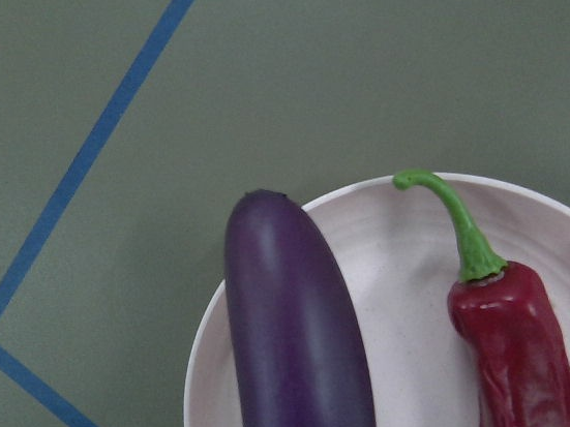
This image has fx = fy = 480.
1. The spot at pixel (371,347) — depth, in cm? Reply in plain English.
In camera coordinates, the spot at pixel (371,347) has a depth of 21.5 cm.
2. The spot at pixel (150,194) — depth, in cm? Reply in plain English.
In camera coordinates, the spot at pixel (150,194) has a depth of 23.9 cm.
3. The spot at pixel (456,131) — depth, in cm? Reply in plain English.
In camera coordinates, the spot at pixel (456,131) has a depth of 21.5 cm.
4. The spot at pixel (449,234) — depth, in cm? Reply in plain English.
In camera coordinates, the spot at pixel (449,234) has a depth of 20.5 cm.
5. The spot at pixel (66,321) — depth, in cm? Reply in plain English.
In camera coordinates, the spot at pixel (66,321) has a depth of 24.5 cm.
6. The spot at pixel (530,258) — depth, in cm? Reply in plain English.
In camera coordinates, the spot at pixel (530,258) has a depth of 20.0 cm.
